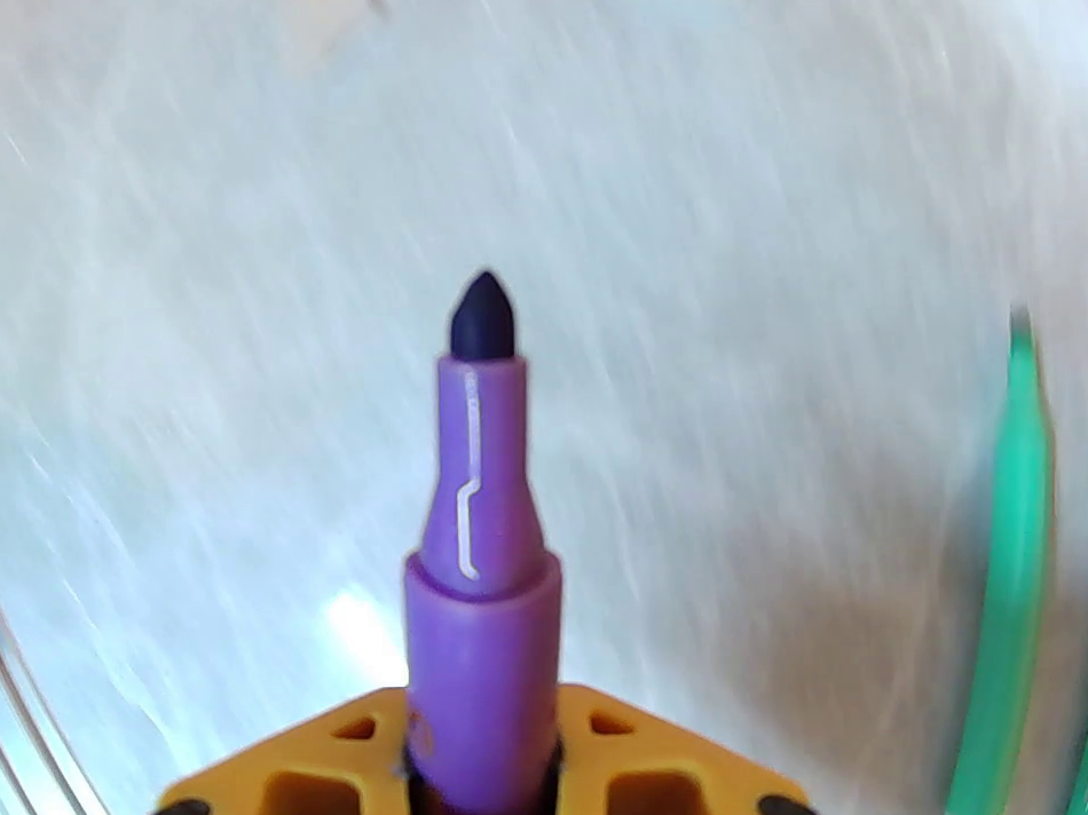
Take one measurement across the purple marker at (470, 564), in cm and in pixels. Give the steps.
Real size ~ 1.3 cm
Edge pixels: (405, 564), (559, 564)
Size in the image = 559 - 405 = 154 px
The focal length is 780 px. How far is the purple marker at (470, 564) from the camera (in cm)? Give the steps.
Depth = focal length * real size / size in the image = 780 * 1.3 / 154 = 6.6 cm
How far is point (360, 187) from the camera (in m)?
0.23
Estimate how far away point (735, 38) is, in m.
0.20
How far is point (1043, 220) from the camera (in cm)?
15.7
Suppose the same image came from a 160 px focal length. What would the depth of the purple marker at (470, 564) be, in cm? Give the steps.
Depth = focal length * real size / size in the image = 160 * 1.3 / 154 = 1.4 cm
